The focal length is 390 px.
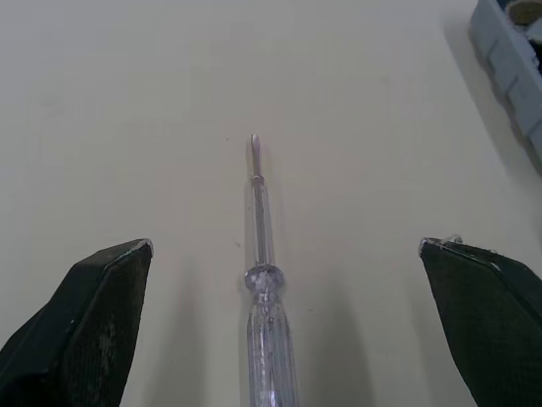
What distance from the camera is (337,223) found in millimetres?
147

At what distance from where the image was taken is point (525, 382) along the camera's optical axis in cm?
6.4

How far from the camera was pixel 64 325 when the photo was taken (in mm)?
59

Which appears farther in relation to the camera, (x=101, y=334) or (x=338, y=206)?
(x=338, y=206)

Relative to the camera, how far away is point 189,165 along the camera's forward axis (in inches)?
6.21

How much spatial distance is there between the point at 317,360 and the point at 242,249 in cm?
4.5

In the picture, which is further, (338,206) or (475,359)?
(338,206)

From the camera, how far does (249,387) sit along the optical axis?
0.114 meters

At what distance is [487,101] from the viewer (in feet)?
0.617

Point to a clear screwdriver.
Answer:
(263, 372)

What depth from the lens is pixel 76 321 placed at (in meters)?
0.060

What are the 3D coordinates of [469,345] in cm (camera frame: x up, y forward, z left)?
(-2.9, 8.1, -4.1)

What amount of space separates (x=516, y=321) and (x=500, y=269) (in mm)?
11

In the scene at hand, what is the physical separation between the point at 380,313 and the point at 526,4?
0.188 metres

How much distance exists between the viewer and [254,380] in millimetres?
115

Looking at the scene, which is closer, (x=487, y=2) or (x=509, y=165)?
(x=509, y=165)

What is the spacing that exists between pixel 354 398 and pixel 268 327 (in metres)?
0.034

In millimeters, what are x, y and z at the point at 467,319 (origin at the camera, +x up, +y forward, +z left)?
(-24, 81, -41)
